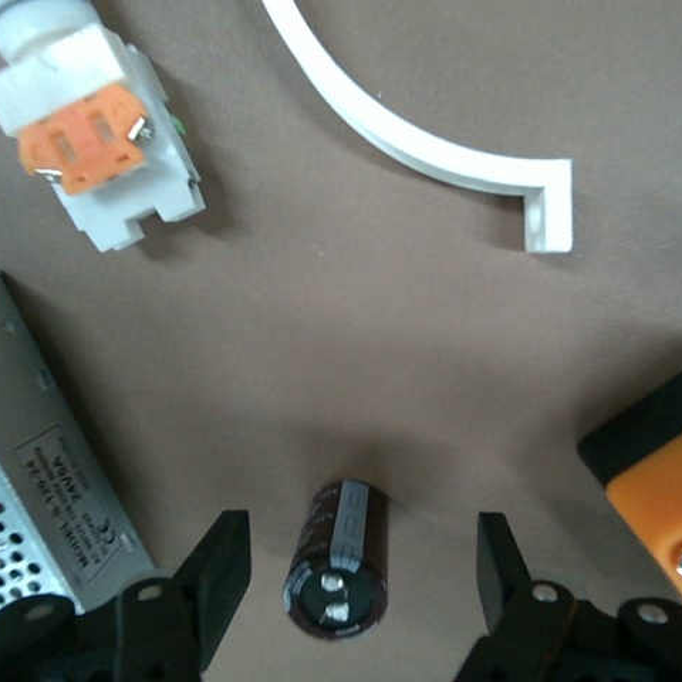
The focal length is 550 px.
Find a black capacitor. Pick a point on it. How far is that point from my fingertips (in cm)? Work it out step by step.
Where the fingertips would meet: pixel (362, 555), depth ≈ 16.4 cm
Black capacitor: pixel (337, 590), depth ≈ 15.2 cm
Ahead = object depth − fingertip depth = 15.2 − 16.4 = -1.2 cm
Right of the fingertips ≈ -0.6 cm
Down from the fingertips ≈ 0.5 cm
Distance = √(ahead² + right² + down²) = √((-1.2)² + (-0.6)² + 0.5²) = 1.4 cm
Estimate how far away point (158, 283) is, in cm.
17.9
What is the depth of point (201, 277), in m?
0.179
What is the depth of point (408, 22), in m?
0.163
